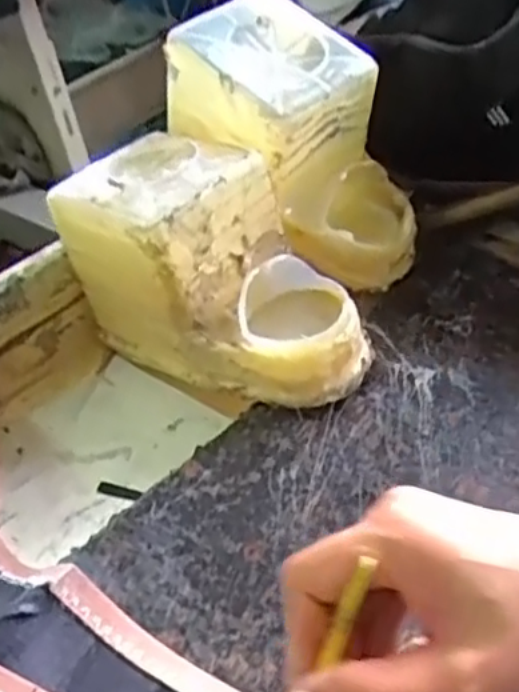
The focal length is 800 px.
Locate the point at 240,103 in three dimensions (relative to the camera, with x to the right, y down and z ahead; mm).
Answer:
(-11, -152, 519)

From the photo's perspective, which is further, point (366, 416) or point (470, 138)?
point (470, 138)

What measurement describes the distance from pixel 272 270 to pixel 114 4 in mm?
2405

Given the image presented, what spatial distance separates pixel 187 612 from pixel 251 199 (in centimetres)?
25.1

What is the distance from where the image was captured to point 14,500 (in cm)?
49.4

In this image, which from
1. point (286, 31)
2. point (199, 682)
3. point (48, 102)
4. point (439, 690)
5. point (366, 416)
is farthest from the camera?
point (48, 102)

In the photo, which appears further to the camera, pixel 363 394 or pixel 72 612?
pixel 363 394

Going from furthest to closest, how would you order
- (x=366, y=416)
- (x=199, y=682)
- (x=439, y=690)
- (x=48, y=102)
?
1. (x=48, y=102)
2. (x=366, y=416)
3. (x=199, y=682)
4. (x=439, y=690)

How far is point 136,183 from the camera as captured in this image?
491mm

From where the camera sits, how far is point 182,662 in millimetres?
372

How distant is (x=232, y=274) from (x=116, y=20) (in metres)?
2.417

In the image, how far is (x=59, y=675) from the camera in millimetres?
364

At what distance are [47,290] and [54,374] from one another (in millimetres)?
60

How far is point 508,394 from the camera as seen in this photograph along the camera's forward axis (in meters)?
0.467

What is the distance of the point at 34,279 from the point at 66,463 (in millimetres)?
129

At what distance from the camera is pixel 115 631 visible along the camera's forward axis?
1.247ft

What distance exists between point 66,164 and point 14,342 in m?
1.277

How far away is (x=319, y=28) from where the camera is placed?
0.558 m

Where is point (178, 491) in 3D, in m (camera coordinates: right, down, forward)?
(-0.046, 0.083, 0.452)

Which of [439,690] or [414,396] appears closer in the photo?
[439,690]

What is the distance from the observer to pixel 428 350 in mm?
505

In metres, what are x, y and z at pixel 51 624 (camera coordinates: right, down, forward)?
(-0.099, 0.133, 0.377)

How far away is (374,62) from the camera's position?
0.537m
